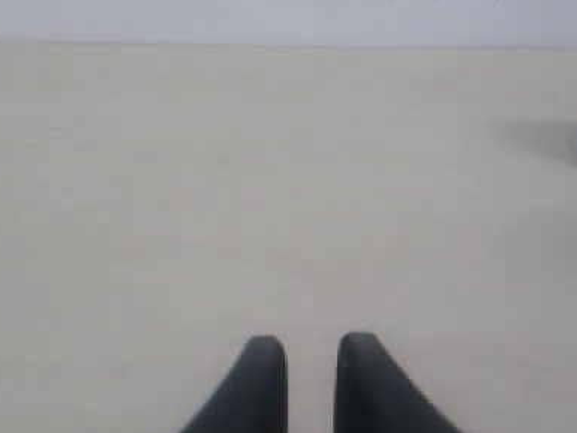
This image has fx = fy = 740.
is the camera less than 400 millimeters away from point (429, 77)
No
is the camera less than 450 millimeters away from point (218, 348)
Yes
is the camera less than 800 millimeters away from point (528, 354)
Yes
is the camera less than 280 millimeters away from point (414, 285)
No
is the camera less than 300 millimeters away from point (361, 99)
No
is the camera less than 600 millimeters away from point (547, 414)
Yes
